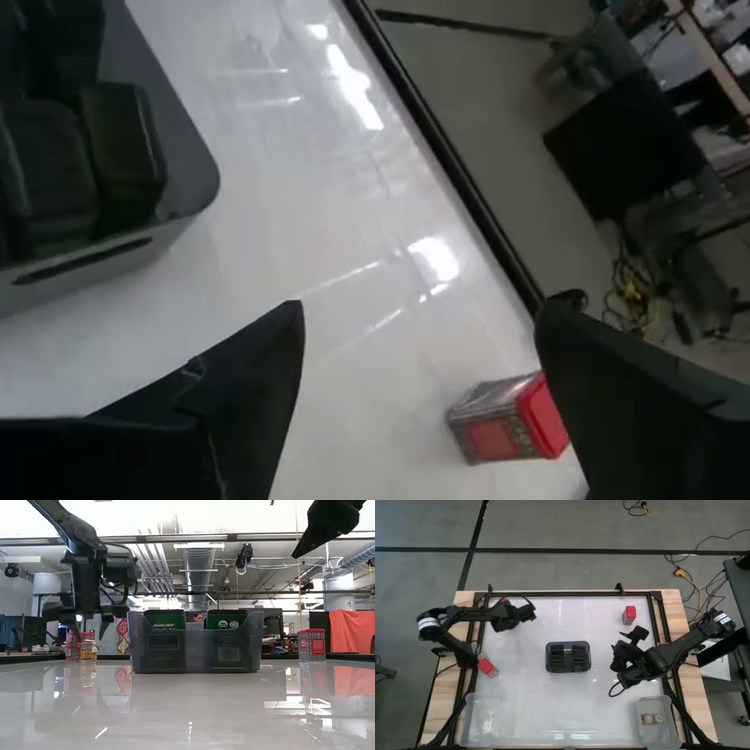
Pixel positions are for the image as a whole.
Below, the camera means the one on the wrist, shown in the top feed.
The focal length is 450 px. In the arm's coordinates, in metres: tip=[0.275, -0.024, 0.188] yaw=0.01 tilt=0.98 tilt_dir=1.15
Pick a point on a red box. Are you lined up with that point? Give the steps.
Red box: pixel (513, 415)
Going straight down, the gripper lands at: (219, 420)
Gap right in the picture ~ 0.179 m
Gap up in the picture ~ 0.009 m
Picture right, in the arm's axes = (cos(yaw), sin(yaw)) = (cos(0.01), sin(0.01)) = (1.000, 0.010)
Picture up, in the arm's axes = (-sin(yaw), cos(yaw)) = (-0.010, 1.000)
Move = gap right * picture right + gap up * picture up = 0.179 * (1.000, 0.010) + 0.009 * (-0.010, 1.000) = (0.179, 0.011) m
Target = tip + move = (0.275, -0.024) + (0.179, 0.011) = (0.454, -0.013) m
Distance to move = sqrt(0.179**2 + 0.011**2) = 0.179 m
Lined up (within 0.02 m)? 0.179 >= 0.02, so no
